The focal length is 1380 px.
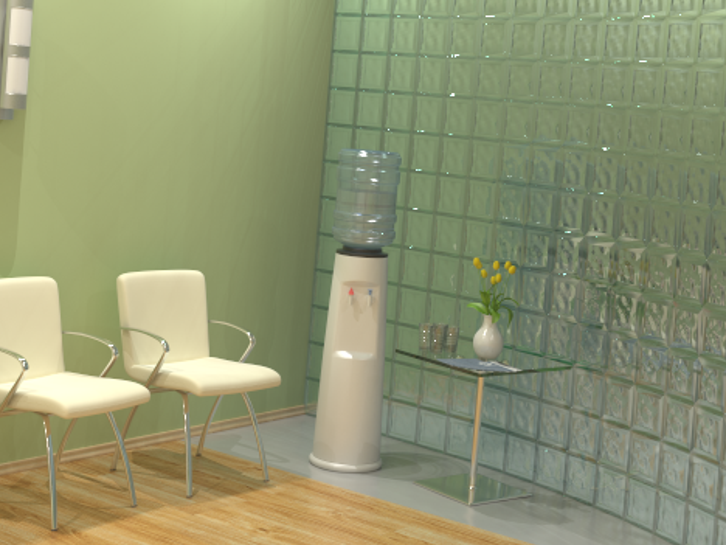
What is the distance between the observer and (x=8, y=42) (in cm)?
562

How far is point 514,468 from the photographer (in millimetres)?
6697

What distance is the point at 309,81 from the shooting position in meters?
7.33

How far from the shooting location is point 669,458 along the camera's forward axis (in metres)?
5.86

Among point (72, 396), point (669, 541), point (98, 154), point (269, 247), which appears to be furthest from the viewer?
point (269, 247)

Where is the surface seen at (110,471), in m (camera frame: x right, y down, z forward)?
(-1.13, 0.88, 6.26)

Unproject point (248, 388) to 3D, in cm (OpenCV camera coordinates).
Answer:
(-50, 50, 608)

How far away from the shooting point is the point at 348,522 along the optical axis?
5.79m

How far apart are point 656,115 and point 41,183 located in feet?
8.85

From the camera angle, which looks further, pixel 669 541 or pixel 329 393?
pixel 329 393

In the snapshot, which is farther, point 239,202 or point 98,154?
point 239,202

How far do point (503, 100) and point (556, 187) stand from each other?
55 centimetres

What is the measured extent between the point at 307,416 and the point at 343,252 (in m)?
1.44

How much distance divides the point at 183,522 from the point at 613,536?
5.88ft

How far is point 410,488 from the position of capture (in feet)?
20.9

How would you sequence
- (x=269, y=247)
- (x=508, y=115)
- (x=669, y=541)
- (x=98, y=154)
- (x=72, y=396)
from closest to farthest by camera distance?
(x=72, y=396) → (x=669, y=541) → (x=98, y=154) → (x=508, y=115) → (x=269, y=247)

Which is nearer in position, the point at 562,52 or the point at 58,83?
the point at 58,83

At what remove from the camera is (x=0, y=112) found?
18.8 ft

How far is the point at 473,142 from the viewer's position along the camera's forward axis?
22.4 feet

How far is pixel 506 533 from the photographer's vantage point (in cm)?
581

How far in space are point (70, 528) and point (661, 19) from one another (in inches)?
127

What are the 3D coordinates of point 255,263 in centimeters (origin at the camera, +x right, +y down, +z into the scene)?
(-56, -5, 719)

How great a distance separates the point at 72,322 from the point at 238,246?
1109 mm
